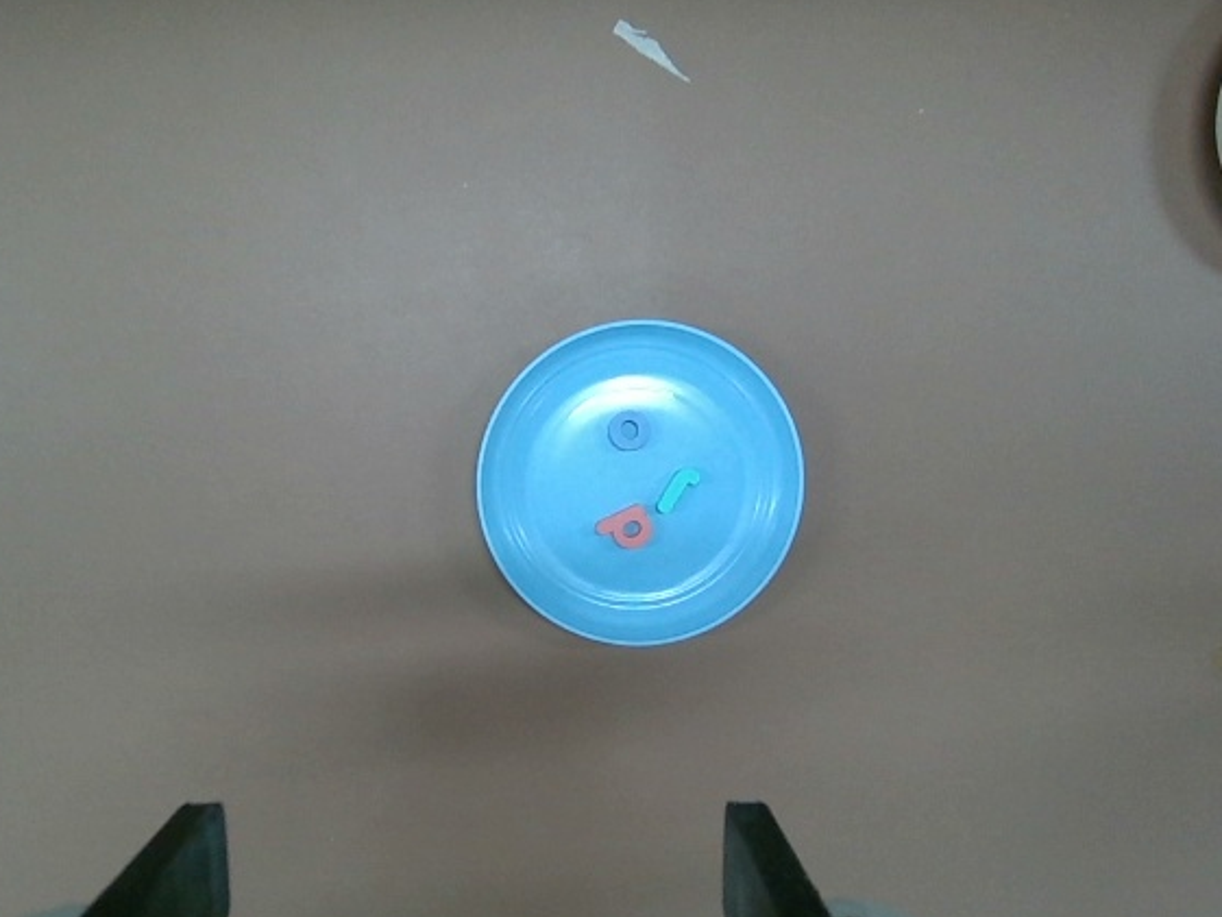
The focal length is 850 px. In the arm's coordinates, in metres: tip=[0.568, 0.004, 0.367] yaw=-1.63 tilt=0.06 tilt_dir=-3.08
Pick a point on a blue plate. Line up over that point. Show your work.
Blue plate: pixel (639, 469)
Going straight down, the gripper lands at: (510, 516)
Offset right in the picture ≈ 0.081 m
Offset up in the picture ≈ 0.026 m
Picture right, in the arm's axes = (cos(yaw), sin(yaw)) = (cos(-1.63), sin(-1.63)) = (-0.059, -0.998)
Picture up, in the arm's axes = (-sin(yaw), cos(yaw)) = (0.998, -0.059)
Move = offset right × picture right + offset up × picture up = 0.081 × (-0.059, -0.998) + 0.026 × (0.998, -0.059) = (0.021, -0.082) m
New position = tip + move = (0.568, 0.004) + (0.021, -0.082) = (0.589, -0.078) m
Length of the move = √(0.021² + (-0.082)²) = 0.085 m
Already lined up (within 0.02 m)? 0.085 ≥ 0.02, so no
